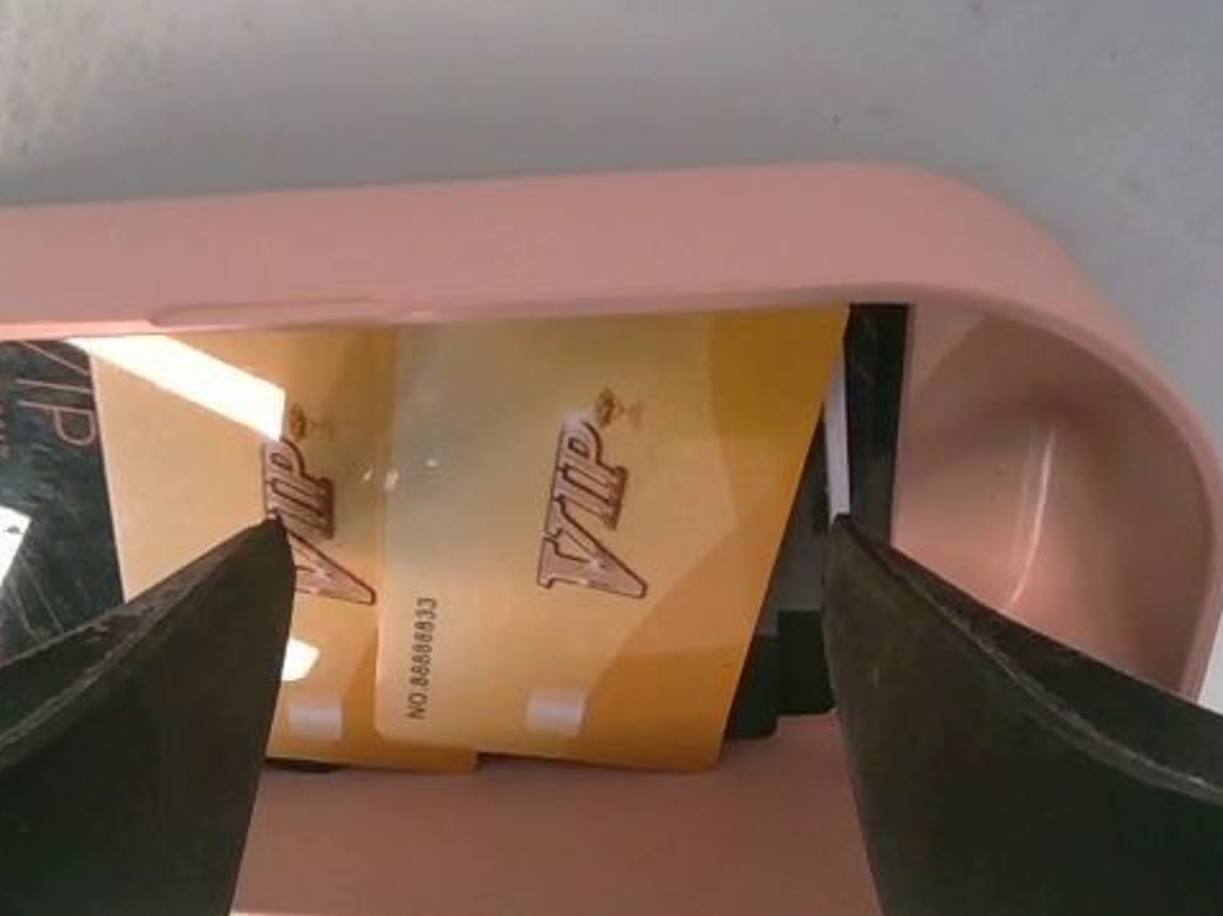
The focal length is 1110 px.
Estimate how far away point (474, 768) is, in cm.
17.9
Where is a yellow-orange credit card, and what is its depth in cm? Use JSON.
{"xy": [605, 436], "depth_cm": 14.3}
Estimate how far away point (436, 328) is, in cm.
13.5
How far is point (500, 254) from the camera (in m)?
0.12
